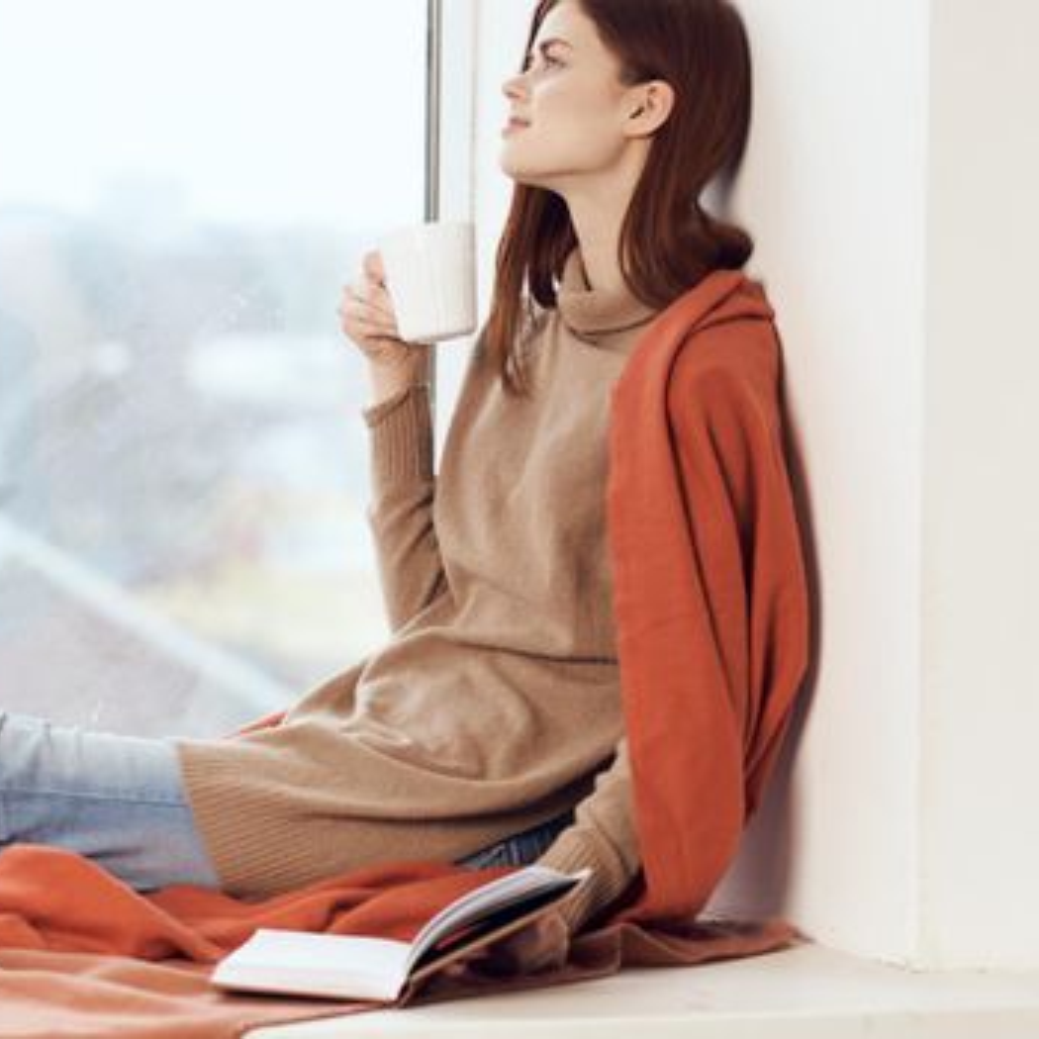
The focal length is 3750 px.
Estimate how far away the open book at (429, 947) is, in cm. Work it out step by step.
Endpoints: (212, 969), (587, 880)
True size ~ 29.9 cm
Size in pixels = sqrt((587 - 212)**2 + (969 - 880)**2) = 385 px
Distance = focal length * true size / size in pixels = 3750 * 29.9 / 385 = 291.2 cm
